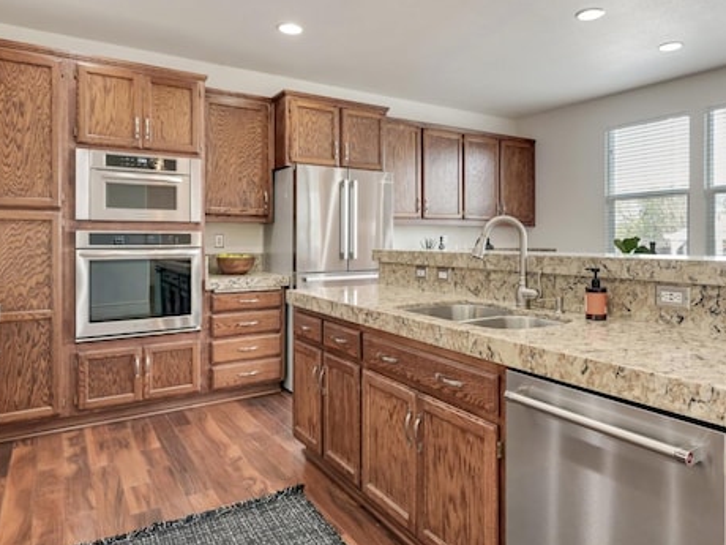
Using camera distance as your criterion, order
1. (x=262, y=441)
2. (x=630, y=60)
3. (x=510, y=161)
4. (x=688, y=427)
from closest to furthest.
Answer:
(x=688, y=427), (x=262, y=441), (x=630, y=60), (x=510, y=161)

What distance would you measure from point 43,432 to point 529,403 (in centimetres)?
324

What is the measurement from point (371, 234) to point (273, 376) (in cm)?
140

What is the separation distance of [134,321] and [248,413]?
0.98 meters

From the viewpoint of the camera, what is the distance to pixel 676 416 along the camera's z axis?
1.04 meters

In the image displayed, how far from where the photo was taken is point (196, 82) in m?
3.73

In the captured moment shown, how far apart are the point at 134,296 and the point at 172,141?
1.09 m

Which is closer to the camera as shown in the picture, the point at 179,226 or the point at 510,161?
the point at 179,226

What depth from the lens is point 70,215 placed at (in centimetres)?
341

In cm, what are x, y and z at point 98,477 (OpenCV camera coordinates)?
(-132, 103, 277)

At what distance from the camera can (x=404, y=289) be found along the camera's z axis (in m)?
2.93

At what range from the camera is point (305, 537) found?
2.13 m

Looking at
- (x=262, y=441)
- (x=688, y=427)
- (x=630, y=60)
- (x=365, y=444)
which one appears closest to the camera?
(x=688, y=427)

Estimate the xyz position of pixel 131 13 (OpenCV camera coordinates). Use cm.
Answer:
(-144, -162, 332)

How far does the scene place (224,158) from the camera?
13.6 feet

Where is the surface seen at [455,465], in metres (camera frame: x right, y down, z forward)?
(0.30, 0.62, 1.68)

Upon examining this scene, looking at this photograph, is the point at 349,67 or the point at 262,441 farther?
the point at 349,67

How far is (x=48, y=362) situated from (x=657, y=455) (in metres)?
3.45

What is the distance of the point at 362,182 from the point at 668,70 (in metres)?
2.79

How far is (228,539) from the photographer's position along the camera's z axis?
7.07ft

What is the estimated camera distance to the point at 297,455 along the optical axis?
116 inches

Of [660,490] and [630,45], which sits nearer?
[660,490]

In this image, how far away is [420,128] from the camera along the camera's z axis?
5.16 meters
